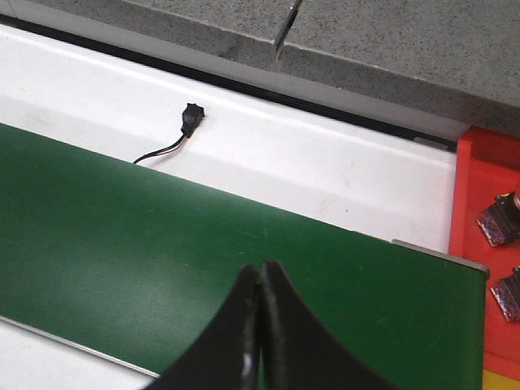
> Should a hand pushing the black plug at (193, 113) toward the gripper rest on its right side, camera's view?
No
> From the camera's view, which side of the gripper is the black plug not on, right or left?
Right
